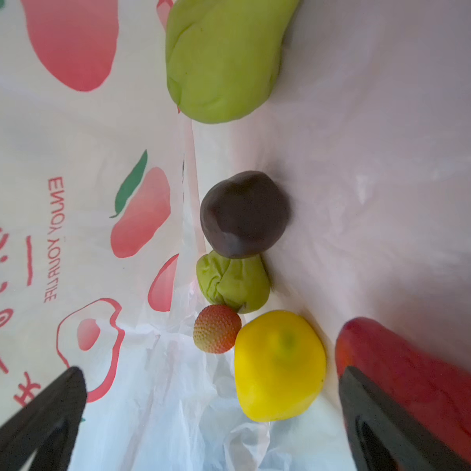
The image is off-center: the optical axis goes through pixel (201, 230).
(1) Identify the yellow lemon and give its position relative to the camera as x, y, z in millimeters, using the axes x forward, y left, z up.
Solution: (170, -42, -82)
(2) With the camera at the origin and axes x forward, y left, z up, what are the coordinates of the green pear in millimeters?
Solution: (133, -5, 79)
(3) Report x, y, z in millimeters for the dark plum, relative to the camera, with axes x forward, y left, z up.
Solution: (169, -19, 9)
